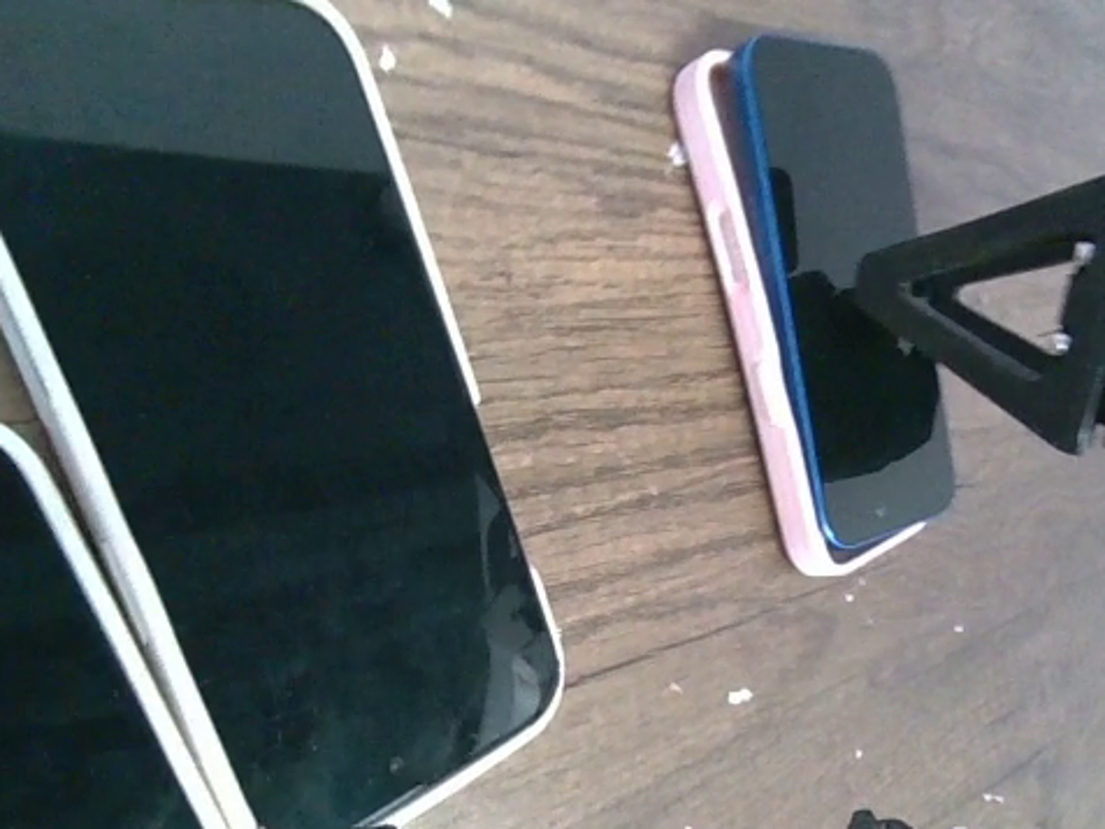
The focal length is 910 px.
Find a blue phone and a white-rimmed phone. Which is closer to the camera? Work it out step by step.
Blue phone: at (825, 172), depth ≈ 27.1 cm
White-rimmed phone: at (163, 161), depth ≈ 14.9 cm
Comparison: 14.9 < 27.1
Answer: white-rimmed phone
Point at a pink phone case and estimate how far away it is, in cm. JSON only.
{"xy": [699, 131], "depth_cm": 24.8}
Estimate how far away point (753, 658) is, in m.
0.258
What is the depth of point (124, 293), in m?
0.143
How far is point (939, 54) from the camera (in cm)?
36.1
